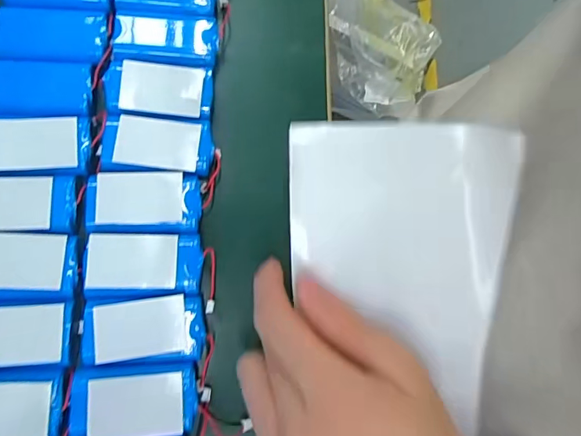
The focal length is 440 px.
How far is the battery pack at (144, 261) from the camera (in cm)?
25.7
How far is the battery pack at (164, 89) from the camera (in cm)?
28.1
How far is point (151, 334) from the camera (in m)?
0.244
